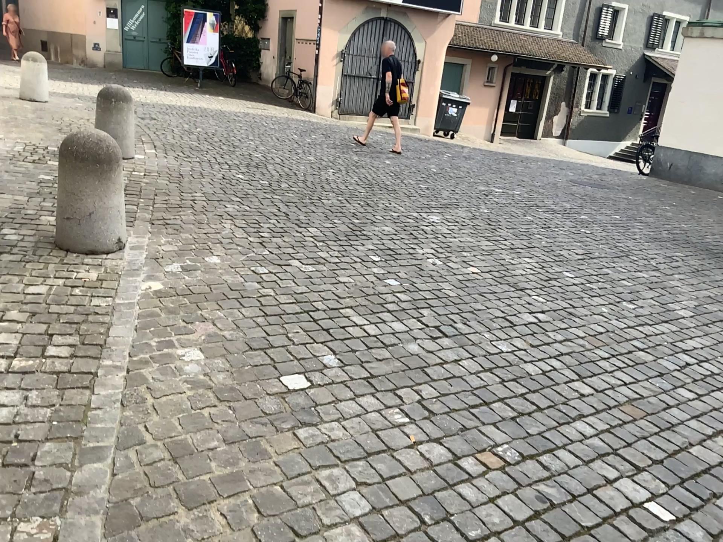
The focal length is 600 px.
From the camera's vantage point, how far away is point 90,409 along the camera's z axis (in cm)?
212

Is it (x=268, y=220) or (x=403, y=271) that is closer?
(x=403, y=271)

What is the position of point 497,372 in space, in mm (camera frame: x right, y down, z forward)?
(684, 490, 2908)

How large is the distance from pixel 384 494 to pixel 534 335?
1784mm

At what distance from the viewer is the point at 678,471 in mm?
2375

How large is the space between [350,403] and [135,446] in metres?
0.83

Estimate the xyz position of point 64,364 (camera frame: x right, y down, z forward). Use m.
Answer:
(-1.15, 0.37, 2.37)

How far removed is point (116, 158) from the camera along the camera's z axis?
11.4ft

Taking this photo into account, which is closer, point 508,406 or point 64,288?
point 508,406

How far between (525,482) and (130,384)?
4.95ft

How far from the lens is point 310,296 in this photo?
343cm

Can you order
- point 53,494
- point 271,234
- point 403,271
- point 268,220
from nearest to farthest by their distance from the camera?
point 53,494 → point 403,271 → point 271,234 → point 268,220

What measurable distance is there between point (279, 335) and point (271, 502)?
3.76ft

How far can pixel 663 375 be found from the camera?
3217 mm

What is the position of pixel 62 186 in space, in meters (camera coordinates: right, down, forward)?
(-1.67, -0.48, 3.42)

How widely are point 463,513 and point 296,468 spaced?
0.55 meters

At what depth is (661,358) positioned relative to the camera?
3.44 m

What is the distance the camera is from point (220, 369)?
2.50 meters

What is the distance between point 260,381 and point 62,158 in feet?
6.37

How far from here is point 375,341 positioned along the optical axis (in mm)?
3010

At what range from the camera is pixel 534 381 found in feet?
9.48

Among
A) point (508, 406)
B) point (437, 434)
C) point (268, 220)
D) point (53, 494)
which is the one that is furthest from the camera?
point (268, 220)

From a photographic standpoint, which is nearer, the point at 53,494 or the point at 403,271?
the point at 53,494
